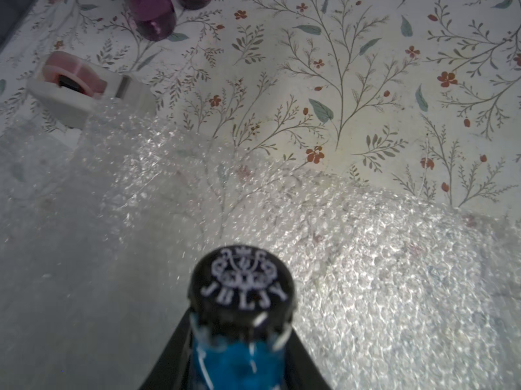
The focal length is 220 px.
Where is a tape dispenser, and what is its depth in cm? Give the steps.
Pixel: (68, 82)
Edges: (80, 128), (102, 67)
Apparent span = sqrt((102 - 80)**2 + (128 - 67)**2) = 65 px
Actual span ~ 6.8 cm
Depth = focal length * actual span / apparent span = 220 * 6.8 / 65 = 23.0 cm
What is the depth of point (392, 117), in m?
0.23
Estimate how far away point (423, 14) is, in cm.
25.8
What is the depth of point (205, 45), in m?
0.28
